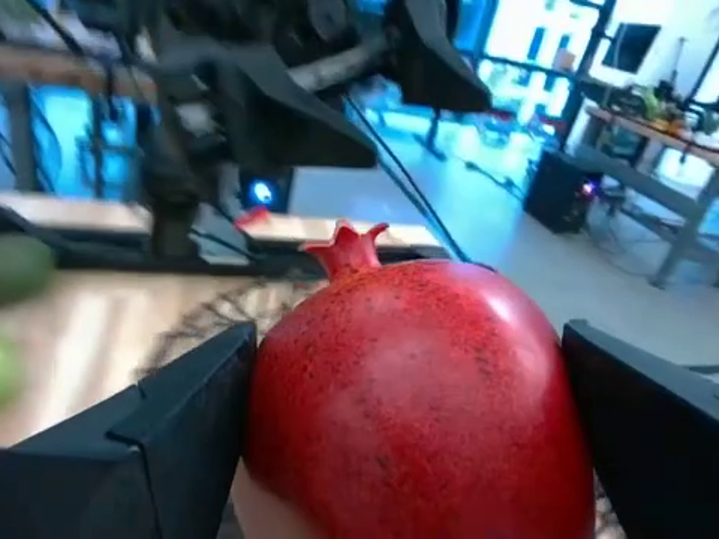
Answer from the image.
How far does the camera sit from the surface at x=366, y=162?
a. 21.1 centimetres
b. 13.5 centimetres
a.
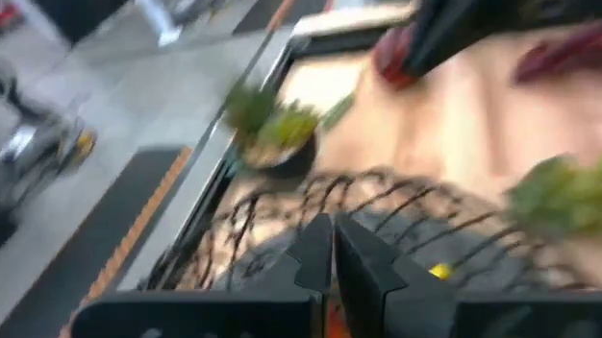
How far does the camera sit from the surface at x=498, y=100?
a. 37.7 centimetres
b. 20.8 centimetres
a.
